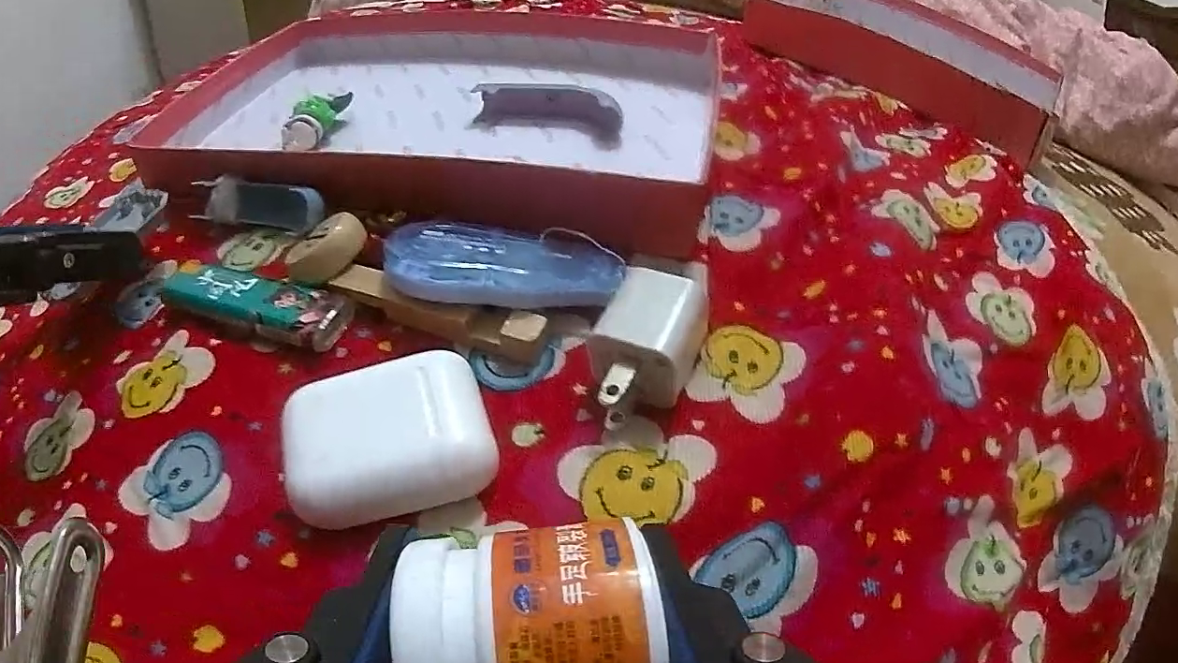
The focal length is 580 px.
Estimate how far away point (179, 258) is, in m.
0.218
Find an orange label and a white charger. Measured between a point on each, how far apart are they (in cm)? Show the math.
Orange label: pixel (567, 592), depth ~ 9.0 cm
White charger: pixel (646, 339), depth ~ 14.9 cm
Offset in the image plane ~ 5.2 cm
Depth offset = 14.9 - 9.0 = 5.9 cm
Straight-line distance = sqrt(offset in the image plane**2 + depth offset**2) = sqrt(5.2**2 + 5.9**2) = 7.9 cm
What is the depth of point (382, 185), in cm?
20.3
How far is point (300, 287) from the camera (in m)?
0.188
